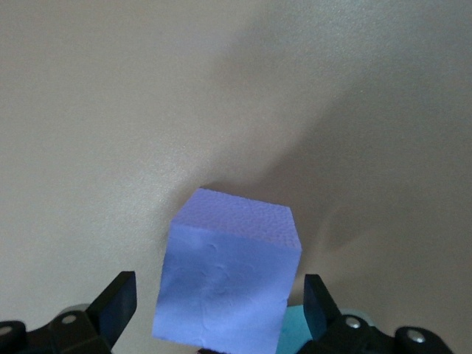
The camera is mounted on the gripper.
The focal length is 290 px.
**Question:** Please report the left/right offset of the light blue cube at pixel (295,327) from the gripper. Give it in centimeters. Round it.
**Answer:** About 4 centimeters right, I think.

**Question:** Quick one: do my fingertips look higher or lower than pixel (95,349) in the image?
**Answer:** The fingertips are higher in the image.

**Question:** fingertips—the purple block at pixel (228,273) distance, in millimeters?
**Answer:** My estimate: 45 millimeters.

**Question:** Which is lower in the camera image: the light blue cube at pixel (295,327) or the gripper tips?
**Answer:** In the camera image, the light blue cube at pixel (295,327) appears lower than the gripper tips.

